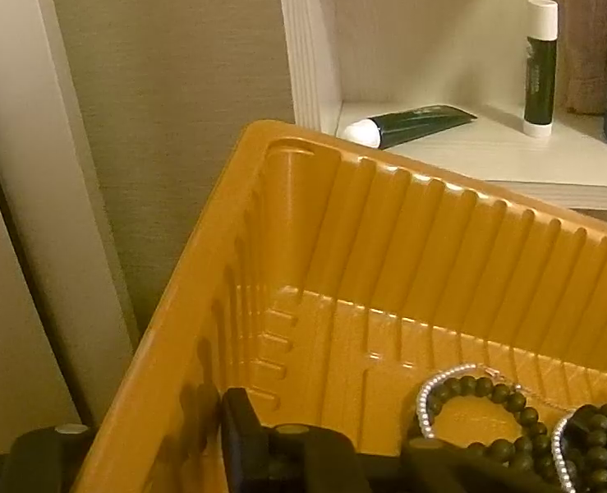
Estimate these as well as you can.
What's the additional depth of the spot at [408, 218] compared with the spot at [235, 174]? I need it in centimeters. Number only.
Answer:
5.9
In this picture, how far from the camera is the spot at [186, 24]? I need it in centimeters. Number only.
Answer:
35.5
I'm trying to figure out how much farther back the spot at [38, 284] is than the spot at [258, 408]. Any idea? I need it in centimeters. Number only.
Answer:
19.9
Could you figure out which of the spot at [118, 236] and the spot at [255, 247] is farther away?
Answer:
spot at [118, 236]
